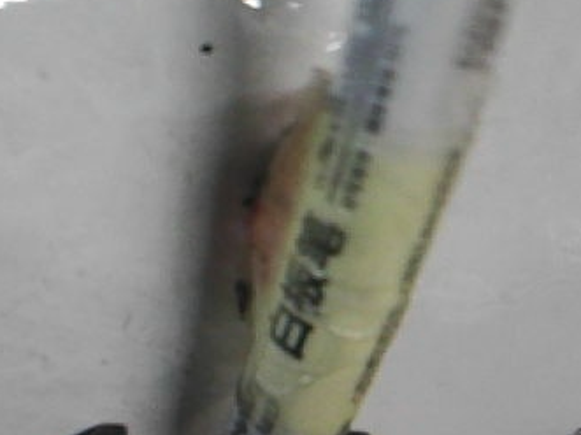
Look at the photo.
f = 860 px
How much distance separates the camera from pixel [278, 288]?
93 millimetres.

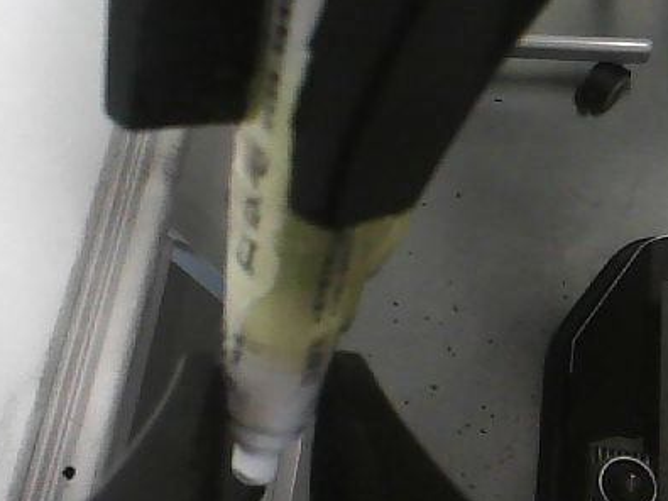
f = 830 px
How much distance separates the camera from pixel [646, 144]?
1029 millimetres.

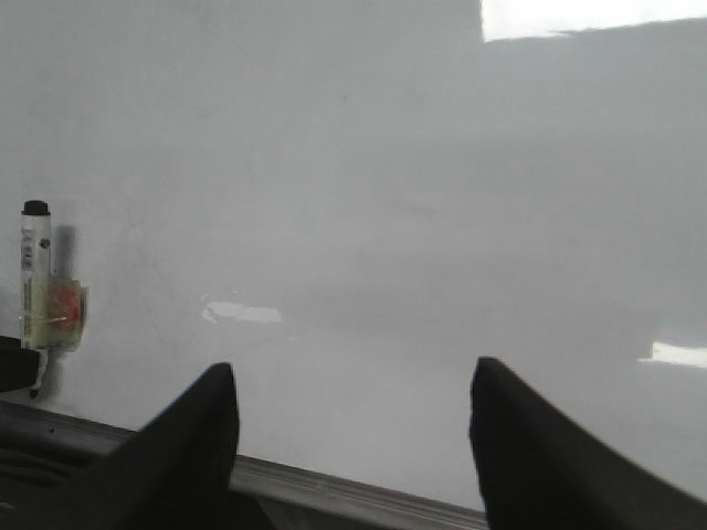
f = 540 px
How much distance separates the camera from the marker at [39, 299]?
353 millimetres.

